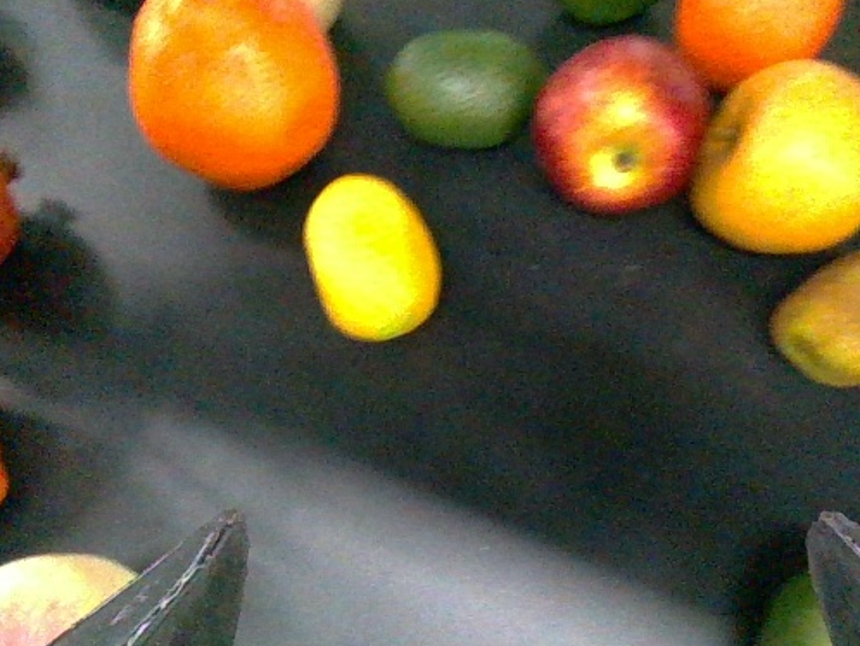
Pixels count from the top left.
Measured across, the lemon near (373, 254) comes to 5.8cm.
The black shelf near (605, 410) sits 32.5cm from the camera.
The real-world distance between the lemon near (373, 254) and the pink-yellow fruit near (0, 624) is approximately 19.2cm.
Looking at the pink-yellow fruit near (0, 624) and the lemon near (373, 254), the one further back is the lemon.
